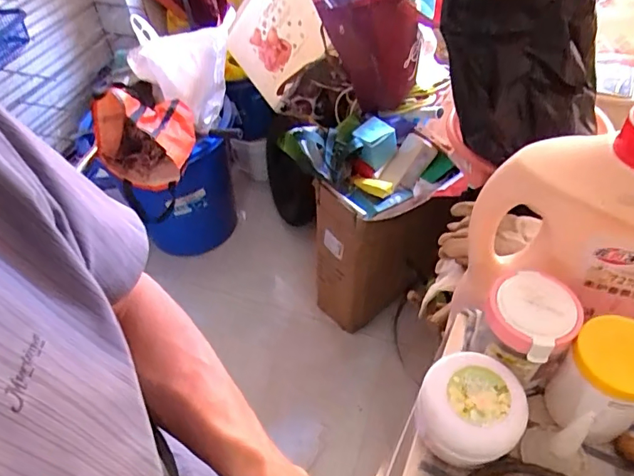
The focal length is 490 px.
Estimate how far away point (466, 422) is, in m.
0.384
